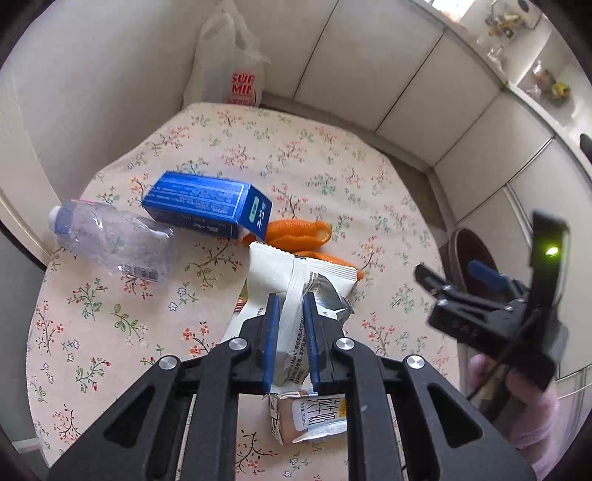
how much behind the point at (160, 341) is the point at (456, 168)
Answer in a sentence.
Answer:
With the point at (160, 341) set to zero depth, the point at (456, 168) sits at 67.1 cm.
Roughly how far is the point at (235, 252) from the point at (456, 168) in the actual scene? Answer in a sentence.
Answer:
A string stretched from the point at (235, 252) to the point at (456, 168) would measure 112.1 cm.
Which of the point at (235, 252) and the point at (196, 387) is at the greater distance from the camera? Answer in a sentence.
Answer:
In this photo, of the point at (235, 252) and the point at (196, 387), the more distant one is the point at (235, 252).
